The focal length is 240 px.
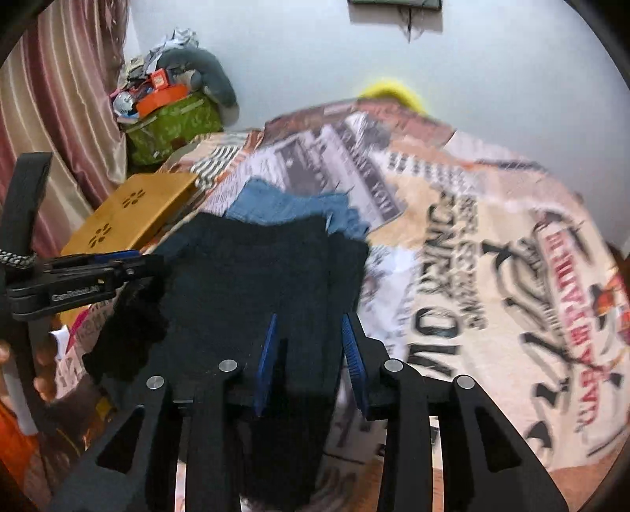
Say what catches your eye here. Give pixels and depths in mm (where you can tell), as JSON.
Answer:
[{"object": "green bag", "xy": [173, 126], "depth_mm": 973}, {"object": "bed", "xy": [491, 244], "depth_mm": 238}, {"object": "striped curtain", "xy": [66, 99]}, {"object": "newsprint-patterned bedspread", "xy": [453, 220], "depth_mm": 269}]

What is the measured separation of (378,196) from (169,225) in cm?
44.8

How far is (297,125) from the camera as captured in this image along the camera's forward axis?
0.416m

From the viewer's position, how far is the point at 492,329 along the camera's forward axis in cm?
15.7

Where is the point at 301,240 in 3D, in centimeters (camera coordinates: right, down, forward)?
(-0.6, -1.9, 21.2)

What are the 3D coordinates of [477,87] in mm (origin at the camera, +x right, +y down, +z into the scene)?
(768, -795, 683)

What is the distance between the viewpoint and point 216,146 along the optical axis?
2.294ft

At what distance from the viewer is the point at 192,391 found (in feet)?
0.224

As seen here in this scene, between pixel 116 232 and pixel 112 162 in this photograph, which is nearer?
pixel 116 232

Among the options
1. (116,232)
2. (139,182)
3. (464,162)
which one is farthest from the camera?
(139,182)

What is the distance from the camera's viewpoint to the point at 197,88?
0.990 metres

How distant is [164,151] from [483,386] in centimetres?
148.1

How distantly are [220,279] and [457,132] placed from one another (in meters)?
0.479

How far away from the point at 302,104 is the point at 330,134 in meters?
0.966

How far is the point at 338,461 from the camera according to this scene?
0.124 meters

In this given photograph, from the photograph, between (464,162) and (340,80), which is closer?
(464,162)

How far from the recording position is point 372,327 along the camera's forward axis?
0.201 metres

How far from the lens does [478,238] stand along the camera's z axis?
0.817 feet
